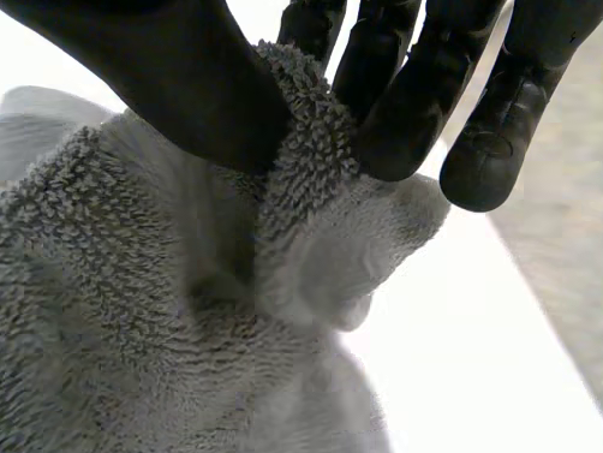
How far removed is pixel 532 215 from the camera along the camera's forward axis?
26.85 inches

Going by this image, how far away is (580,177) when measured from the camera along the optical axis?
643 millimetres

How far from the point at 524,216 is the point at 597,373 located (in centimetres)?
23.3

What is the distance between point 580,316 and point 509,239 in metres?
0.148

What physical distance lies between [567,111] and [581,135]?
48mm

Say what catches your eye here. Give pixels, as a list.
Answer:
- towel [105,340]

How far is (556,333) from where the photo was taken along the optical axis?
61.9 cm

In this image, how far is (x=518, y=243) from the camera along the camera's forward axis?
68.9 centimetres

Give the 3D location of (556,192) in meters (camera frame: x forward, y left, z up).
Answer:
(0.664, -0.370, 0.049)

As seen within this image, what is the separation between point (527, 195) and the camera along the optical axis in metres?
0.695

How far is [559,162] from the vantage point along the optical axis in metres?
0.671

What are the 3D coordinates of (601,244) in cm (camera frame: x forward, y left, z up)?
(60.4, -39.8, -2.4)

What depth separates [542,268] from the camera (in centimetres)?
65.3

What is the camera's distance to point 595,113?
0.649 m

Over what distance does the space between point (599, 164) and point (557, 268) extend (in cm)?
15.6
